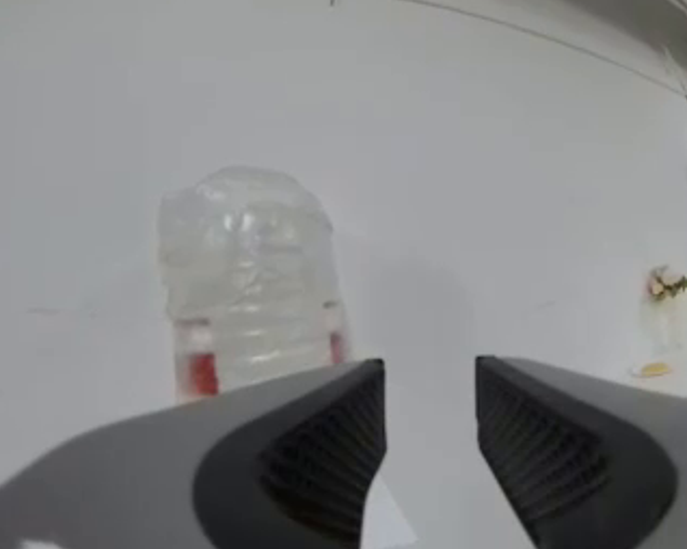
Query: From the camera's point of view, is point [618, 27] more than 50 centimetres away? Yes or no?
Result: yes
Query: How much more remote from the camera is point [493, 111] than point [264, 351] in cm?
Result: 40.7 centimetres
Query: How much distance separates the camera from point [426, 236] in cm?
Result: 72.1 centimetres
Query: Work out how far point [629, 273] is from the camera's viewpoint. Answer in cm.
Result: 81.9 centimetres
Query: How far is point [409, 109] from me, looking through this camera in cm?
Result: 76.4 centimetres
